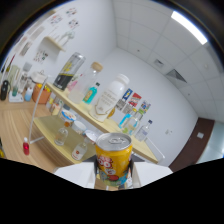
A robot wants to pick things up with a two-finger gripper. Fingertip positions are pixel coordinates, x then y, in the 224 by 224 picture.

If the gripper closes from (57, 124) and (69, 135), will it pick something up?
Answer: Yes

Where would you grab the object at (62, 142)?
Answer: [[57, 124], [71, 135]]

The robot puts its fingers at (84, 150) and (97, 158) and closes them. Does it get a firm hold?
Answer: No

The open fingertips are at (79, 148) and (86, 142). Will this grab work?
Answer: Yes

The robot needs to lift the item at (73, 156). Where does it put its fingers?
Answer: [[77, 141], [89, 149]]

